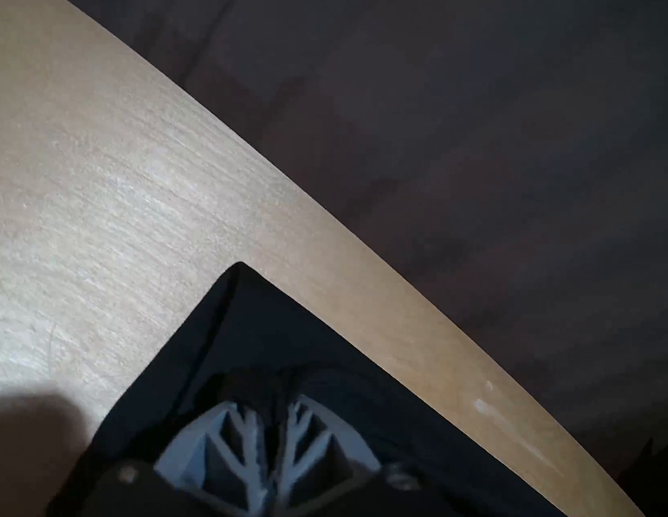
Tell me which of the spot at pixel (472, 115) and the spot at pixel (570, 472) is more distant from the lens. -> The spot at pixel (472, 115).
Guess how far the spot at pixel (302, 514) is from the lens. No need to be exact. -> 66 millimetres.
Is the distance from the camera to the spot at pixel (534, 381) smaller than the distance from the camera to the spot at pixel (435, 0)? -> No.
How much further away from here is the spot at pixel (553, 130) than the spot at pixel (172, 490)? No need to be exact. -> 634 millimetres.
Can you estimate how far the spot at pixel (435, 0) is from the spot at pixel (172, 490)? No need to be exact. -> 730 millimetres.
